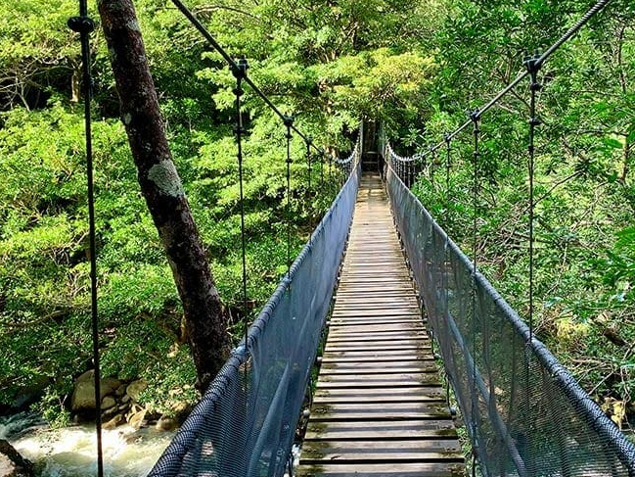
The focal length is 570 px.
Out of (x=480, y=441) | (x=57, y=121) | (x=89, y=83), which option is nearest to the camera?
(x=89, y=83)

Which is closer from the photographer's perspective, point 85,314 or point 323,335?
point 323,335

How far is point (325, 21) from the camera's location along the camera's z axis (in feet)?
35.2

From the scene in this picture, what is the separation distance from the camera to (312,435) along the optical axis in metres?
2.68

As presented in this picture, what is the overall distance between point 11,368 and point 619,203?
6.97 metres

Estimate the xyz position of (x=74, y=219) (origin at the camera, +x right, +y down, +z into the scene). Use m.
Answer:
(-3.25, -0.25, 7.96)

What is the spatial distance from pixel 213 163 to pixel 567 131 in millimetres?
6328

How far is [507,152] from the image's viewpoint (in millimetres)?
4365

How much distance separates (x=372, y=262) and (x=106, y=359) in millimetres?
4181

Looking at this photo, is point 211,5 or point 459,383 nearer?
point 459,383

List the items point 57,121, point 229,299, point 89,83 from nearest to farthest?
point 89,83, point 229,299, point 57,121

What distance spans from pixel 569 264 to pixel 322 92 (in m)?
8.25

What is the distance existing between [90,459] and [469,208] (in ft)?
21.1

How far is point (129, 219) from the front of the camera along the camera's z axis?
7765 mm

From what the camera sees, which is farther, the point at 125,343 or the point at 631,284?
the point at 125,343

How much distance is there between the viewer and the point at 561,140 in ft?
11.7

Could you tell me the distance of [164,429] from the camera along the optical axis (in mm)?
8589

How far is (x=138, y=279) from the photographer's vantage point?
6907mm

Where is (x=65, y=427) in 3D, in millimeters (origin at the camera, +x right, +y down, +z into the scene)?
(-3702, 2788, 8695)

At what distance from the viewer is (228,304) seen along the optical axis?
7.74 metres

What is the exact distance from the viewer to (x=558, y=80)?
170 inches

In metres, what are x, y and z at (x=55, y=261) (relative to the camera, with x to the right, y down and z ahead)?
(-3.39, 0.30, 7.71)

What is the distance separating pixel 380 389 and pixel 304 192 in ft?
23.8
